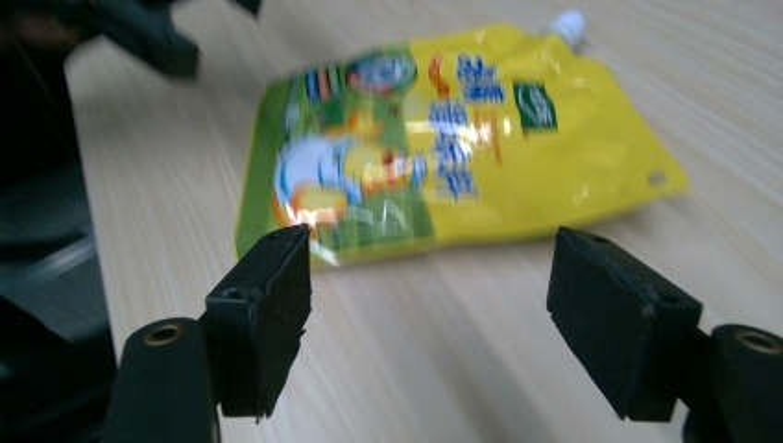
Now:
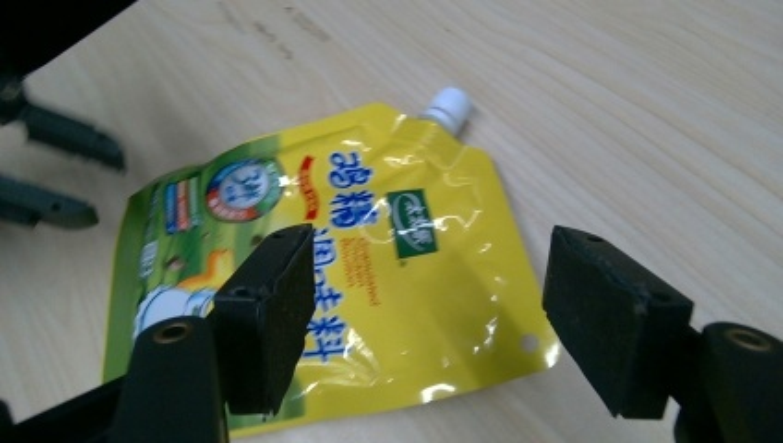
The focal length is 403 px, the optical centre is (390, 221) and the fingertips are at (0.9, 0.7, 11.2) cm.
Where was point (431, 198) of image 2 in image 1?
[552, 91]
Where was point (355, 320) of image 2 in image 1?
[482, 174]
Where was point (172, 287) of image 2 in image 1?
[315, 131]
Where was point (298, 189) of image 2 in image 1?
[429, 78]
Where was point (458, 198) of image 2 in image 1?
[577, 93]
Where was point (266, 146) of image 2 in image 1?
[398, 48]
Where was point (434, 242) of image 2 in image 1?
[556, 122]
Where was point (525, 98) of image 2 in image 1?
[633, 34]
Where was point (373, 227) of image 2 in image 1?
[501, 107]
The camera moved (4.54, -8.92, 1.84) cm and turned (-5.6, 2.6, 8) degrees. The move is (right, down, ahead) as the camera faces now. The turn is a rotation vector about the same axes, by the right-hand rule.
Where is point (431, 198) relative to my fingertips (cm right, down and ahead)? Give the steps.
Same point in image 1: (552, 91)
Lens distortion: small
Corrected for the turn = (552, 91) rotated by (5.6, -2.6, -8) degrees = (514, 28)
Shift in y = 28 - 198 = -170 px
Pixels from centre = 28 - 221 = -193 px
Depth = (focal length * move down - pixels from centre * move ahead) / shift = (403 * (-8.92) - (-193) * 1.84) / (-170) = (-3594.76 - (-355.12)) / (-170) = -3239.64 / (-170) = 19.1 cm
Right of the camera = (x - centre x) * depth / focal length = (431 - 390) * 19.1 / 403 = 1.9 cm
Down from the camera = (y - centre y) * depth / focal length = (198 - 221) * 19.1 / 403 = -1.1 cm
Offset = (right, down, depth) - fingertips = (1.9, -1.1, 19.1) - (0.9, 0.7, 11.2) = (1.0, -1.8, 7.9) cm
Between the fingers? no
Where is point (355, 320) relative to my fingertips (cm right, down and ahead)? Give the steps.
Same point in image 1: (482, 174)
Lens distortion: small
Corrected for the turn = (482, 174) rotated by (5.6, -2.6, -8) degrees = (454, 123)
Shift in y = 123 - 320 = -197 px
Pixels from centre = 123 - 221 = -98 px
Depth = (focal length * move down - pixels from centre * move ahead) / shift = (403 * (-8.92) - (-98) * 1.84) / (-197) = (-3594.76 - (-180.32)) / (-197) = -3414.44 / (-197) = 17.3 cm
Right of the camera = (x - centre x) * depth / focal length = (355 - 390) * 17.3 / 403 = -1.5 cm
Down from the camera = (y - centre y) * depth / focal length = (320 - 221) * 17.3 / 403 = 4.2 cm
Offset = (right, down, depth) - fingertips = (-1.5, 4.2, 17.3) - (0.9, 0.7, 11.2) = (-2.4, 3.5, 6.1) cm
Between the fingers? no
